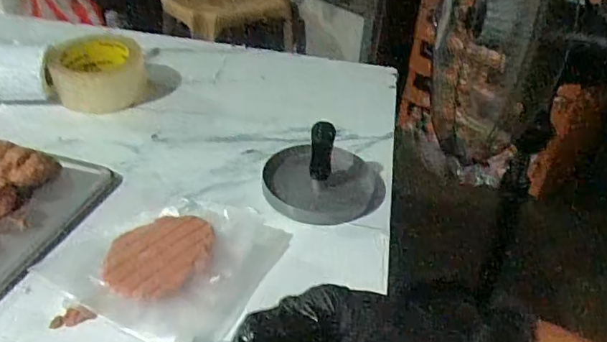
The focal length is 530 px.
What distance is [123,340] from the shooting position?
0.373 m

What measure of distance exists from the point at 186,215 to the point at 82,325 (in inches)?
4.56

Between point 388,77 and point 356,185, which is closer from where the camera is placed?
point 356,185

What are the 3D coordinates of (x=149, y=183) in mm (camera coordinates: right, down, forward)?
(-147, 12, 517)

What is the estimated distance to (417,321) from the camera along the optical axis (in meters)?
0.263

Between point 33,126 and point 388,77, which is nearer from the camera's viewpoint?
point 33,126

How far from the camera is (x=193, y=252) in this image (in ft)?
1.373

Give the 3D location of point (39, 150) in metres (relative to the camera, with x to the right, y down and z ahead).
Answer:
(-0.257, -0.020, 0.529)

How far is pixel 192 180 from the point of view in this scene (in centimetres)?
52.7

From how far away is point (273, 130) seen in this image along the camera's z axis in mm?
608

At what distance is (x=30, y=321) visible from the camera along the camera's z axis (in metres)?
0.385

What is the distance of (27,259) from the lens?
43.0 cm

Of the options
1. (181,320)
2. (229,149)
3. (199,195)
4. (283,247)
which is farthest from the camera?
(229,149)

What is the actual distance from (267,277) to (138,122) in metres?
0.265

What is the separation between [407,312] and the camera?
26.7cm

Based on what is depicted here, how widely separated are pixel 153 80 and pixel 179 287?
0.340 metres

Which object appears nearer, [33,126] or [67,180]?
[67,180]

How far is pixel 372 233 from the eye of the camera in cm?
48.5

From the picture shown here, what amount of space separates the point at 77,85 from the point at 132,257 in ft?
0.948

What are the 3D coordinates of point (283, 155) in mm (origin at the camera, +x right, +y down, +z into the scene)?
(-21, -16, 542)

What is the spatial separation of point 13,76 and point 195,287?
1.130 ft

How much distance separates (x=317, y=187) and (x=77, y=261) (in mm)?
220

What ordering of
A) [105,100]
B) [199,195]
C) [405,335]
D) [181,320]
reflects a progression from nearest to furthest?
1. [405,335]
2. [181,320]
3. [199,195]
4. [105,100]
